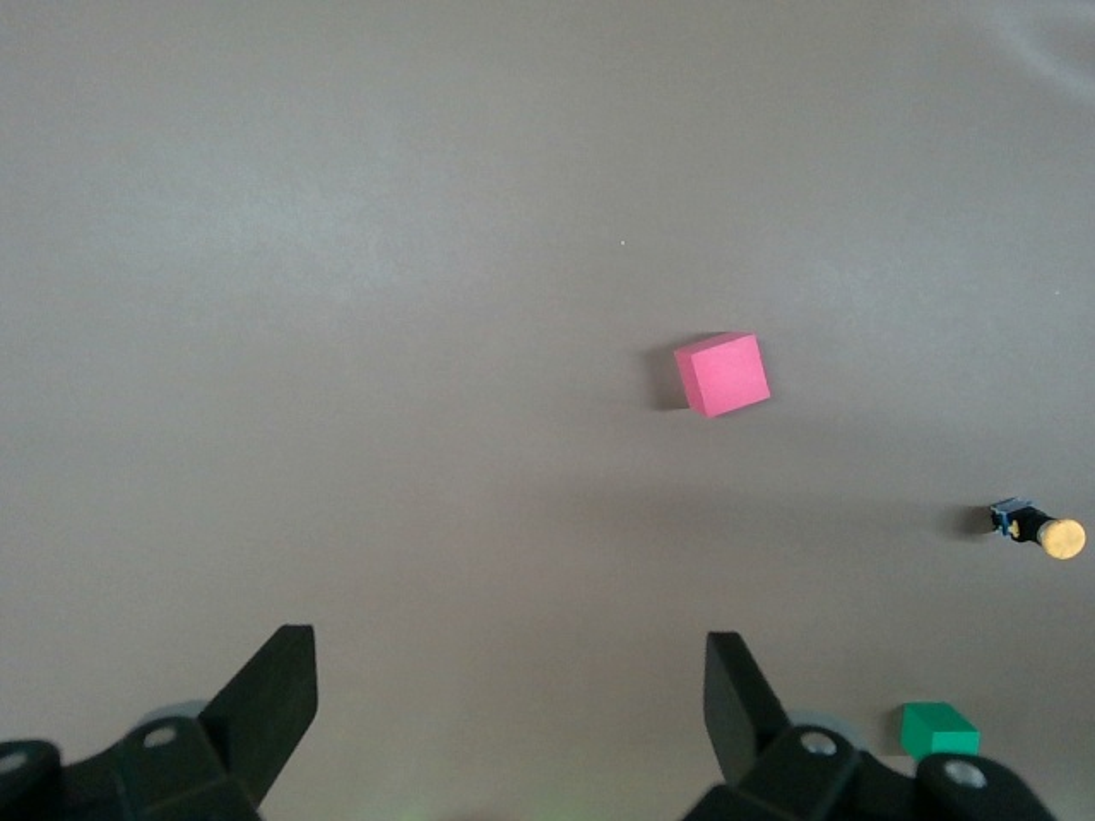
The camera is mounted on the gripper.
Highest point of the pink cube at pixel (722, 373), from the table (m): 0.060
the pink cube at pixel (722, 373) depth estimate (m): 0.579
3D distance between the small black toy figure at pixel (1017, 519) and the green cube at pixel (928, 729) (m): 0.232
